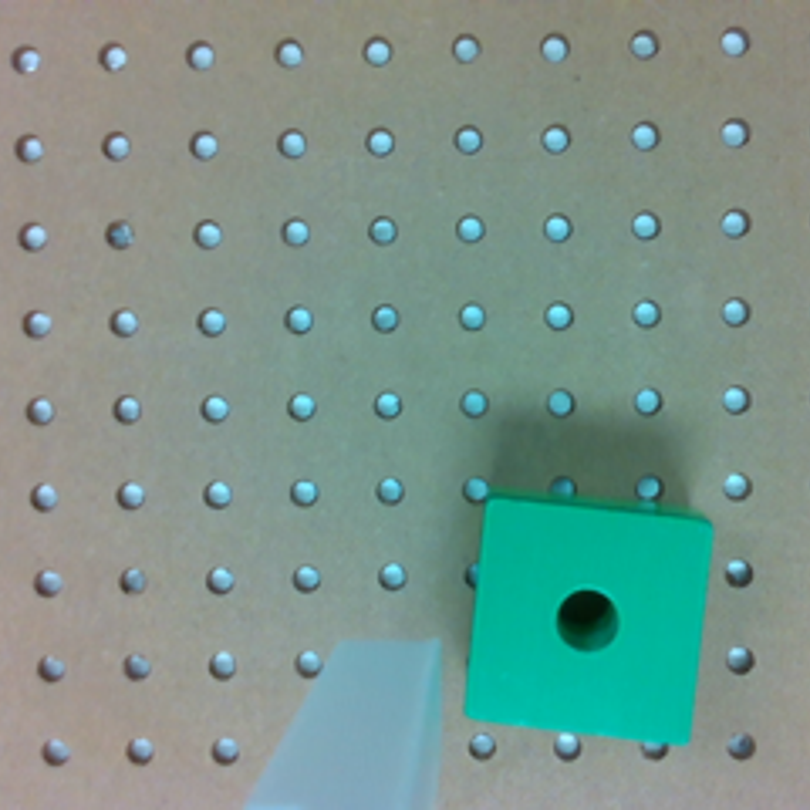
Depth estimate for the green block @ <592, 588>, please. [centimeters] 27.1
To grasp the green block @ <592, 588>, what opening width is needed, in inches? 2.3
